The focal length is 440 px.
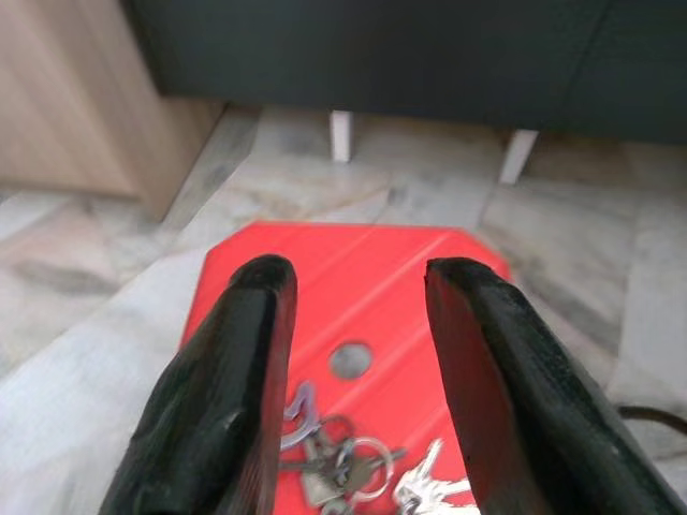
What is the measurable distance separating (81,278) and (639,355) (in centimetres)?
108.5

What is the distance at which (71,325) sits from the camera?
826 millimetres

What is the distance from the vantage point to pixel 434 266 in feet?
0.31

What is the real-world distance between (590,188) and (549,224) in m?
0.16

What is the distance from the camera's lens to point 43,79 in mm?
685

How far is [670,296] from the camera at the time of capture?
32.75 inches

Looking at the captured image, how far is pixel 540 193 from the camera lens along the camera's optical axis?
97.6cm

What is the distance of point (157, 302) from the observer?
0.85 metres

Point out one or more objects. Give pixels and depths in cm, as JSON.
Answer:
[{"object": "keys", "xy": [346, 462], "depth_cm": 26.8}]

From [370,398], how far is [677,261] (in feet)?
2.91

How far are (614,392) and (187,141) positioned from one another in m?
1.00

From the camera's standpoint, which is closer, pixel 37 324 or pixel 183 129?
pixel 37 324

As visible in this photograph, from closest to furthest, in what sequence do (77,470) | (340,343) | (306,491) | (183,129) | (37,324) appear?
(306,491)
(340,343)
(77,470)
(37,324)
(183,129)

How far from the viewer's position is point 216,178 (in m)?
1.03

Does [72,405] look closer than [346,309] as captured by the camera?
No

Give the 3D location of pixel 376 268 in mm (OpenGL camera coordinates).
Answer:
(28, -13, -356)

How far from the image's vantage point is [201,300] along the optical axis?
1.133ft

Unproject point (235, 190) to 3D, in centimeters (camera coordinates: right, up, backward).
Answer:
(-25.0, 14.6, -101.2)
